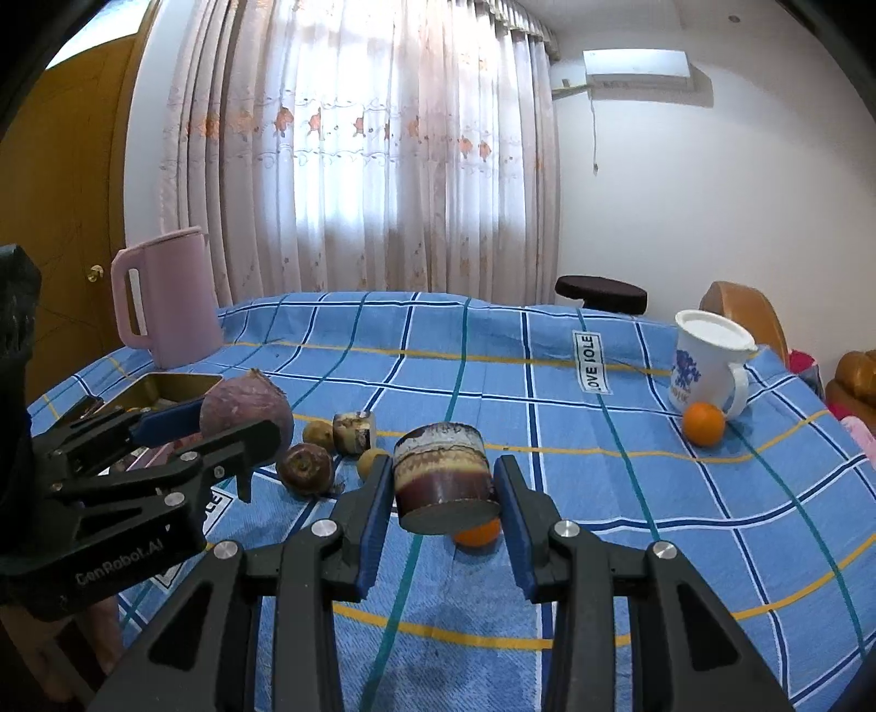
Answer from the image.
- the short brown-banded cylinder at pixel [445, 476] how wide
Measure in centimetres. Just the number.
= 3.2
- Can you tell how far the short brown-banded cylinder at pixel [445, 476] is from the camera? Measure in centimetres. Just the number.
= 10.0
